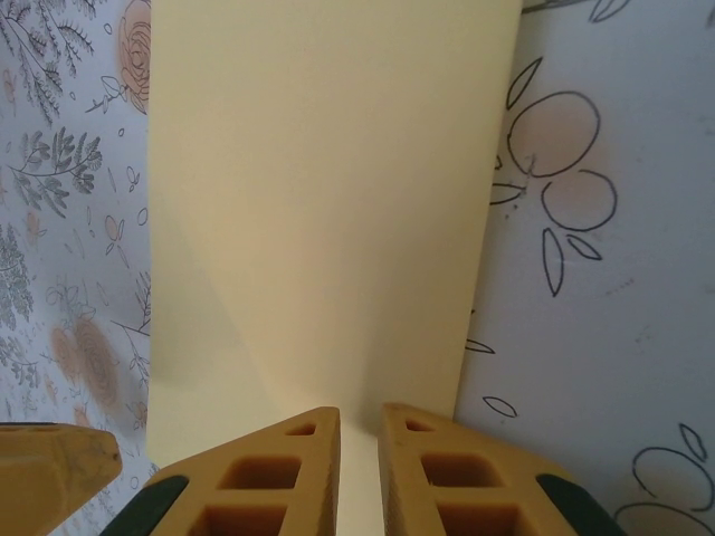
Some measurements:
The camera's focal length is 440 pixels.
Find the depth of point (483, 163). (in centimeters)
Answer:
About 7 centimeters.
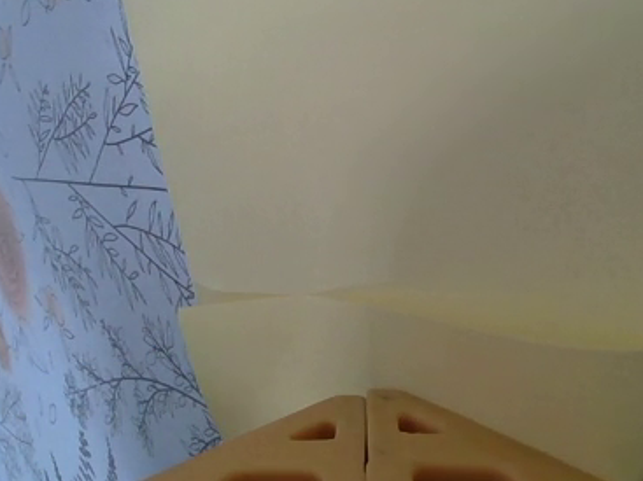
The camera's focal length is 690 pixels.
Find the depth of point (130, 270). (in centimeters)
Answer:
About 16 centimeters.
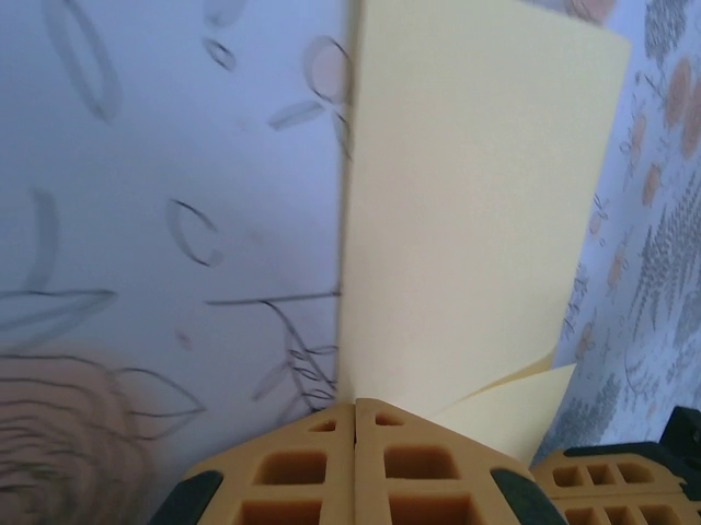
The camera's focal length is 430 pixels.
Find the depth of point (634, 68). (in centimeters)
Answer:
About 15 centimeters.
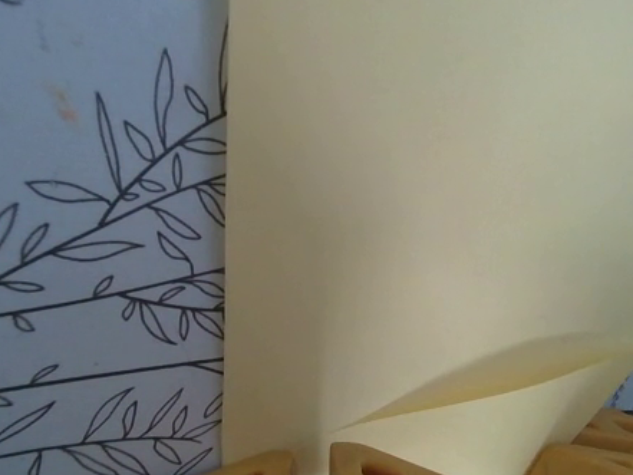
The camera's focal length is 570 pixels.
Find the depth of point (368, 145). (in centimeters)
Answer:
About 8 centimeters.
